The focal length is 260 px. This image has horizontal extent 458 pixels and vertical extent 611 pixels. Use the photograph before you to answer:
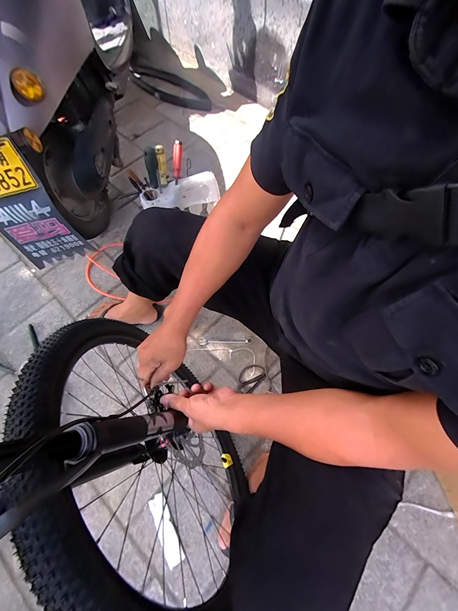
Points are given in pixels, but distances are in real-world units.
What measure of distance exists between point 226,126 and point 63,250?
3.370 feet

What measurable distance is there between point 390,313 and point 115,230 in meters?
1.132

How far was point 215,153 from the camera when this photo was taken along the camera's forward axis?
48.85 inches

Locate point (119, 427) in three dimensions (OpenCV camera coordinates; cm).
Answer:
(-14.5, 16.1, 33.9)

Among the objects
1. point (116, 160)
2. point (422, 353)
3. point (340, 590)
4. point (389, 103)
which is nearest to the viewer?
point (389, 103)

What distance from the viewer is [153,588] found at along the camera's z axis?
647 mm

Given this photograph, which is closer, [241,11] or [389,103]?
[389,103]

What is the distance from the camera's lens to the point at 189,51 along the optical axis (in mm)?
1427

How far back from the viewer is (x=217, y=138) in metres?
1.305

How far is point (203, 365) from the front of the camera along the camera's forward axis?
881 millimetres

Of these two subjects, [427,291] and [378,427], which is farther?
[378,427]

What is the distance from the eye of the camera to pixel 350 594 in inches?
11.80

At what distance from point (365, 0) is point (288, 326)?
12.34 inches

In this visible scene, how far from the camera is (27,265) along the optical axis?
1.005 metres

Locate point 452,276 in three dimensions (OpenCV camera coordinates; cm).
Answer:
(14.3, -1.9, 16.4)

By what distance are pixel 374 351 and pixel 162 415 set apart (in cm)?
34.6

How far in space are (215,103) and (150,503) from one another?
1.790 m

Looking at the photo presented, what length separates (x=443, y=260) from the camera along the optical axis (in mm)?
164

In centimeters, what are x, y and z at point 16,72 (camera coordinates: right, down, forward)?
(-49.7, -54.6, 60.1)

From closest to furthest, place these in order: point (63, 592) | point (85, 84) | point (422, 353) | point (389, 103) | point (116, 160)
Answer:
point (389, 103)
point (422, 353)
point (63, 592)
point (85, 84)
point (116, 160)

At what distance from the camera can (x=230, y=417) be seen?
0.427 metres

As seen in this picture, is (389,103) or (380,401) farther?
(380,401)

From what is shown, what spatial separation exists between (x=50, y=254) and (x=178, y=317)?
0.658 meters
